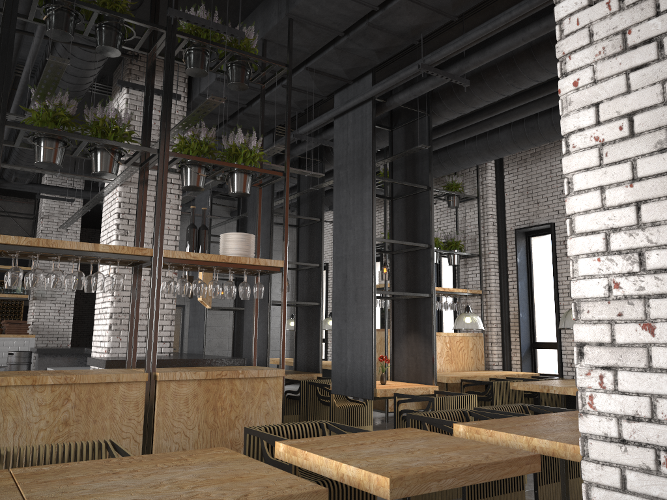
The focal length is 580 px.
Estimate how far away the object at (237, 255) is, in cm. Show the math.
Edge pixels: (220, 254), (254, 255)
Real size ≈ 32.7 cm
Apparent size = √((254 - 220)² + (255 - 254)²) = 34 px
Depth = focal length · real size / apparent size = 580 · 32.7 / 34 = 557.8 cm
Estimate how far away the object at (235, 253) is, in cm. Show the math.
Edge pixels: (219, 253), (254, 254)
Real size ≈ 33.1 cm
Apparent size = √((254 - 219)² + (254 - 253)²) = 35 px
Depth = focal length · real size / apparent size = 580 · 33.1 / 35 = 548.5 cm
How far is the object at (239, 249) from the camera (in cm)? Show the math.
Edge pixels: (219, 250), (254, 249)
Real size ≈ 33.1 cm
Apparent size = √((254 - 219)² + (250 - 249)²) = 35 px
Depth = focal length · real size / apparent size = 580 · 33.1 / 35 = 548.5 cm
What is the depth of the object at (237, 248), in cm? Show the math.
Edge pixels: (219, 248), (254, 248)
Real size ≈ 33.5 cm
Apparent size = 254 - 219 = 35 px
Depth = focal length · real size / apparent size = 580 · 33.5 / 35 = 555.1 cm
